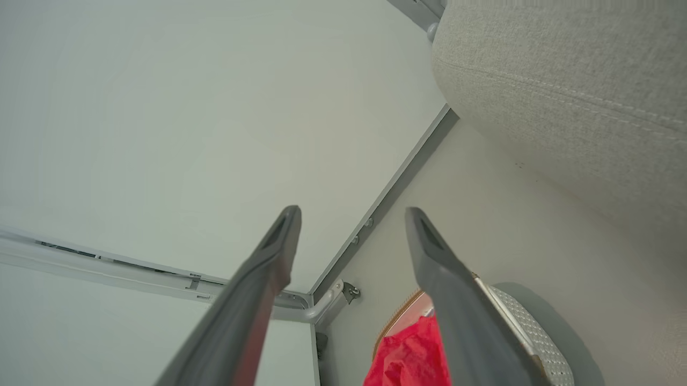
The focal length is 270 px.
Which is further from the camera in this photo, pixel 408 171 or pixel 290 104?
pixel 408 171

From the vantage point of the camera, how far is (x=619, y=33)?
15.1 centimetres

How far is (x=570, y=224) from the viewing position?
1.405 feet

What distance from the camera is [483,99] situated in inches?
11.31

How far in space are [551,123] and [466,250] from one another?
1.414ft

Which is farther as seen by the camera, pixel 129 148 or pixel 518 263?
pixel 129 148

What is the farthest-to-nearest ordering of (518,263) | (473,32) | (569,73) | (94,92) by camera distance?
(94,92) > (518,263) > (473,32) > (569,73)

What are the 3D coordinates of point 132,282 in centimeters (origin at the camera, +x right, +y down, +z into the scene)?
(-58.9, 25.5, 72.0)

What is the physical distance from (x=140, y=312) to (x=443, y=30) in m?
0.914

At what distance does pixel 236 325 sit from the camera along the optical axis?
0.209 ft

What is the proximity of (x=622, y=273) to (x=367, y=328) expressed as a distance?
1.984 ft

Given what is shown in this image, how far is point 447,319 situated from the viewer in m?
0.070

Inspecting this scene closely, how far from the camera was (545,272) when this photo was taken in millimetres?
438

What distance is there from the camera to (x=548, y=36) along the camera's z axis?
7.75 inches

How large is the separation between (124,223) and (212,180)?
29.2cm

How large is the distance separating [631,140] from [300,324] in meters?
0.941

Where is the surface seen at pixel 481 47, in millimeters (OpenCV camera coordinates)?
(144, -150, 270)

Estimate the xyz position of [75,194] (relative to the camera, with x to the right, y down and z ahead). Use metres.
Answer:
(-0.692, 0.007, 0.653)

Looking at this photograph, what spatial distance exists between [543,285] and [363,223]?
52.8 cm

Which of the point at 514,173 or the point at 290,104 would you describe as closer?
the point at 514,173

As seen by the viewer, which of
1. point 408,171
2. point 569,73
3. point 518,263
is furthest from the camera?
point 408,171

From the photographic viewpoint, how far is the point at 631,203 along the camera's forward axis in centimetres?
18.4

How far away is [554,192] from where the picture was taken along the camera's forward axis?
466mm
